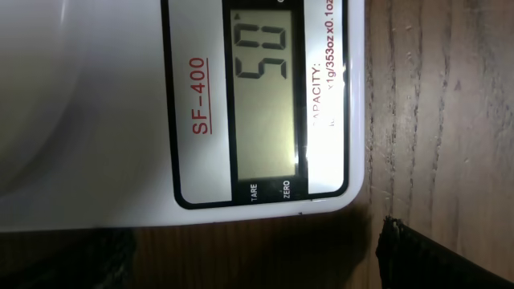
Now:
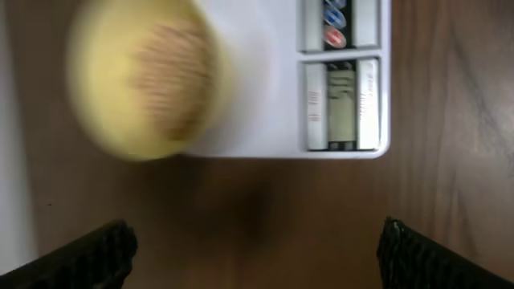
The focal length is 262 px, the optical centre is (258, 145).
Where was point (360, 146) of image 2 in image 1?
[308, 190]
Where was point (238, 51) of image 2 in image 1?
out of view
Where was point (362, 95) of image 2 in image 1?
[310, 72]
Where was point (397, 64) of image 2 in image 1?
[365, 16]
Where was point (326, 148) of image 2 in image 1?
[230, 201]
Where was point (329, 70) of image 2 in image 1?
[234, 7]
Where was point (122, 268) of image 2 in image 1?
on the gripper
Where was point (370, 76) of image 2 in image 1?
[326, 30]
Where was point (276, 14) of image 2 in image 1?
out of view
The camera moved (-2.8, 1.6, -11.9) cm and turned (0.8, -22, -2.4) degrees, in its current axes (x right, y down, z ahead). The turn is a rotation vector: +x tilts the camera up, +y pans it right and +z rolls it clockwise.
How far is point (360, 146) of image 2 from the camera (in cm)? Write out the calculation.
Same point in image 1: (308, 190)
Lens distortion: small
Corrected for the turn = (308, 190) rotated by (-0.8, 22, 2.4) degrees = (425, 206)
Disparity in x = 425 - 360 = 65 px
Pixels from centre = 425 - 258 = 167 px
Depth = (focal length * move right - pixels from centre * move ahead) / disparity = (262 * (-2.8) - 167 * (-11.9)) / 65 = (-733.6 - (-1987.3)) / 65 = 1253.7 / 65 = 19.3 cm
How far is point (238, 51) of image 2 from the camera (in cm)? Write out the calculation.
Same point in image 1: out of view, so can't triangulate
Depth ≈ 19.7 cm
